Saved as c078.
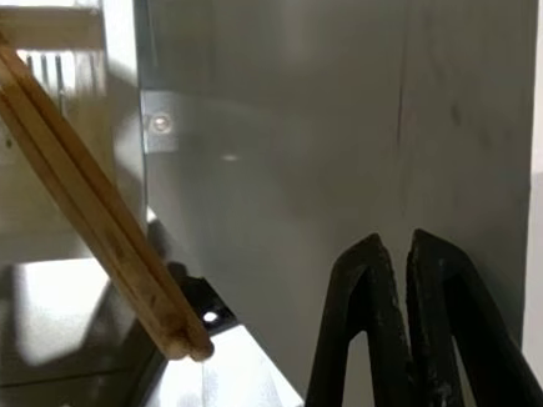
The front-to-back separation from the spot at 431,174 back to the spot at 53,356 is 70 centimetres.
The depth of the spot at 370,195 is 17 centimetres.
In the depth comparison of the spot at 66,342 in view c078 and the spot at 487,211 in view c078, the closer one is the spot at 487,211 in view c078.
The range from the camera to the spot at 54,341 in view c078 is 85 centimetres.
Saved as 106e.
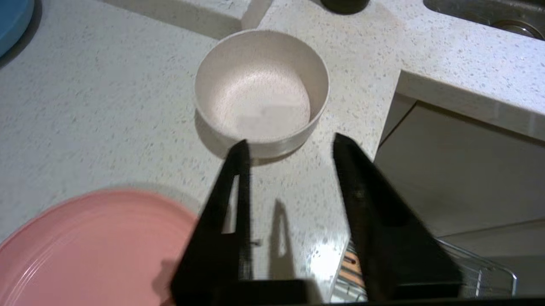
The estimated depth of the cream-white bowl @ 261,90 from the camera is 27 centimetres.
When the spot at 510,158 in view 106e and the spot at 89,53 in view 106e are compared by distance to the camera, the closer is the spot at 89,53 in view 106e.
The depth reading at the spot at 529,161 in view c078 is 12 centimetres.
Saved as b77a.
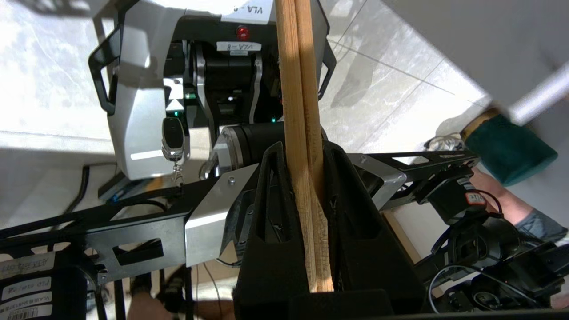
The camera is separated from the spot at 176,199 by 35 centimetres.
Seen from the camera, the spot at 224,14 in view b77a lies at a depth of 56 centimetres.
